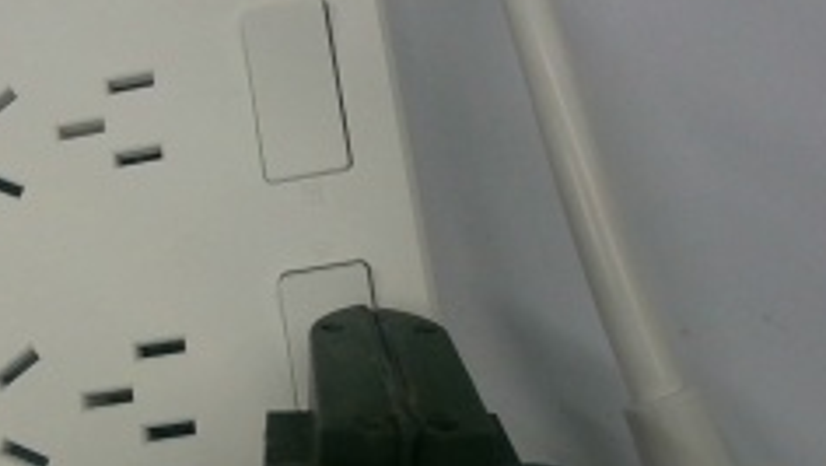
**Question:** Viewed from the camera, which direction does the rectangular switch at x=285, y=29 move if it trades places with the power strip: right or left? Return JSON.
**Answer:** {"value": "left"}

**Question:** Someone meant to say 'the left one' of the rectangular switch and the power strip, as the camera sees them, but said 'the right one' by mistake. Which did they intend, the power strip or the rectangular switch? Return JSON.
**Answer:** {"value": "the power strip"}

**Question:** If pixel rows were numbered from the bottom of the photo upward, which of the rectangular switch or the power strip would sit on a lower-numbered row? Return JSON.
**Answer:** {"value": "the power strip"}

